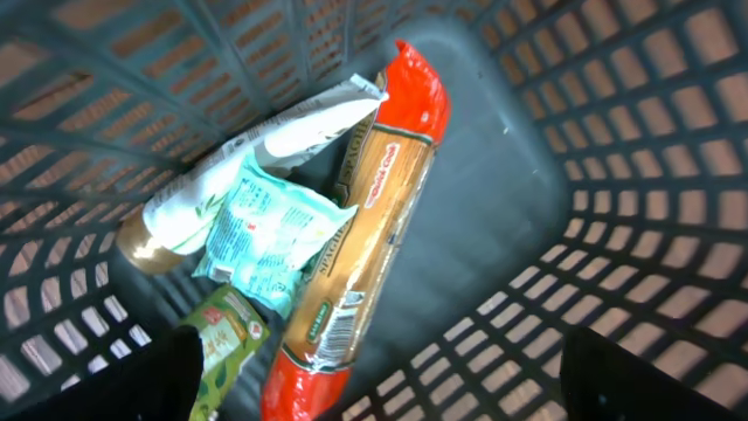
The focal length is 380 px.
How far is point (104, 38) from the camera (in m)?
0.116
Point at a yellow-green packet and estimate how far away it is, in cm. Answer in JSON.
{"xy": [235, 332], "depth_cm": 27.3}
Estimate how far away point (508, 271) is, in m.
0.343
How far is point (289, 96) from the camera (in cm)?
27.8
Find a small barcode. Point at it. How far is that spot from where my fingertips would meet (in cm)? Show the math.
Where the fingertips would meet: at (371, 346), depth ≈ 9.5 cm
Small barcode: at (339, 331), depth ≈ 27.6 cm
Ahead = object depth − fingertip depth = 27.6 − 9.5 = 18.1 cm
Right of the fingertips ≈ -2.5 cm
Down from the fingertips ≈ 5.3 cm
Straight-line distance = √(ahead² + right² + down²) = √(18.1² + (-2.5)² + 5.3²) = 19.0 cm
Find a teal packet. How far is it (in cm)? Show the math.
Pixel: (276, 223)
Edges: (219, 211), (309, 259)
Size in pixels = √((309 − 219)² + (259 − 211)²) = 102 px
Physical size ≈ 7.4 cm
Distance from the camera = focal length × physical size / size in pixels = 380 × 7.4 / 102 = 27.6 cm
